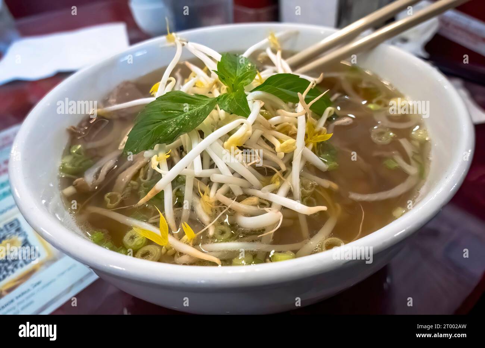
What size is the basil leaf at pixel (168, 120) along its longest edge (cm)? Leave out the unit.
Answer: 4.9
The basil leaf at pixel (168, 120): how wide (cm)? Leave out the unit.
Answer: 2.1
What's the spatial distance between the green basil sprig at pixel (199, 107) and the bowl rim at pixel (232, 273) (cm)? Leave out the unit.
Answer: 9.2
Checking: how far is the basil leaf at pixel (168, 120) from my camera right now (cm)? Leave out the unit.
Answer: 20.9
